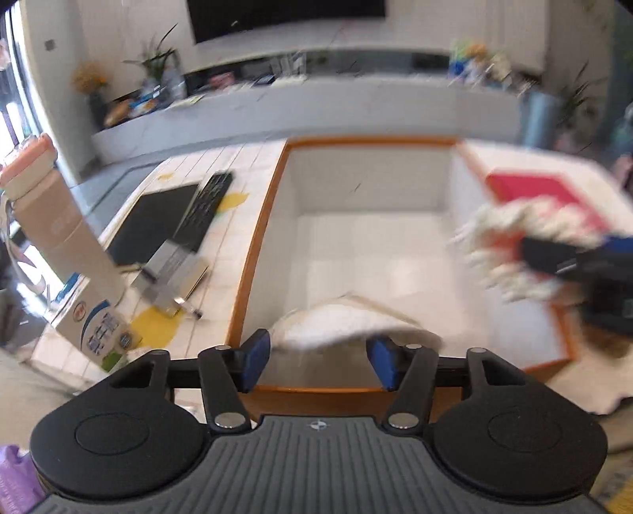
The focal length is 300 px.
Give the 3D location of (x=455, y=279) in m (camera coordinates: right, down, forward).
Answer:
(0.143, 0.014, 0.283)

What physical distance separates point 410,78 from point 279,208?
1.597m

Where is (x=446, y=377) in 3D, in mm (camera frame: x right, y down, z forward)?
(43, 37, 87)

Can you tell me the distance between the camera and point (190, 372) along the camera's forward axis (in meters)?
0.086

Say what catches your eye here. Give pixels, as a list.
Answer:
- white cloth (336, 324)
- box (253, 253)

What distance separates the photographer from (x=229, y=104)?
149.5 cm

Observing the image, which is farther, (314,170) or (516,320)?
(314,170)

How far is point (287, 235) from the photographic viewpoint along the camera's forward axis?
300 mm

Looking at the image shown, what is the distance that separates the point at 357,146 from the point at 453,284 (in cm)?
18.7

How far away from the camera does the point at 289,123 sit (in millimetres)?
1577

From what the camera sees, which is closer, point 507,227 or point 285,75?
point 507,227

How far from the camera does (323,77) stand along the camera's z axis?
1.453 meters

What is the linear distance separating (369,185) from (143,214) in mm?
361

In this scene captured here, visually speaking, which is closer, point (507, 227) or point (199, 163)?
point (507, 227)

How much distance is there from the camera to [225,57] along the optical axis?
1469 mm

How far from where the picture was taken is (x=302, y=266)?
0.314 meters

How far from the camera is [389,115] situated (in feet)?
4.878

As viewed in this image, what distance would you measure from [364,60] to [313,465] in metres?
1.925
